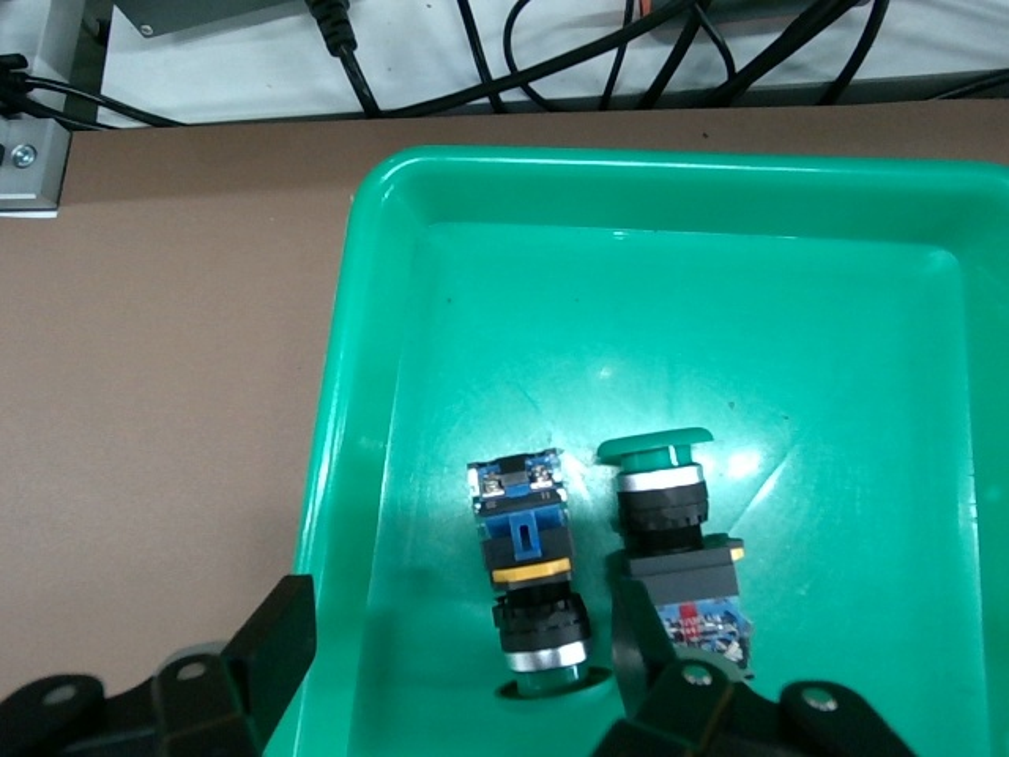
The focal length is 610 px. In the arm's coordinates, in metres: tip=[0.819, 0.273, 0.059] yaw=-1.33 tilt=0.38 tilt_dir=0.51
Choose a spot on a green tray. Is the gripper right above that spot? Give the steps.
Green tray: pixel (807, 308)
Where the gripper would land: (496, 586)
Gap right in the picture: about 0.122 m
Gap up in the picture: about 0.100 m
Picture right, in the arm's axes = (cos(yaw), sin(yaw)) = (cos(-1.33), sin(-1.33)) = (0.238, -0.971)
Picture up, in the arm's axes = (-sin(yaw), cos(yaw)) = (0.971, 0.238)
Move = gap right * picture right + gap up * picture up = 0.122 * (0.238, -0.971) + 0.100 * (0.971, 0.238) = (0.126, -0.095) m
New position = tip + move = (0.819, 0.273) + (0.126, -0.095) = (0.945, 0.178) m
Distance to move = sqrt(0.126^2 + (-0.095)^2) = 0.158 m
Lined up (within 0.02 m)? 0.158 >= 0.02, so no
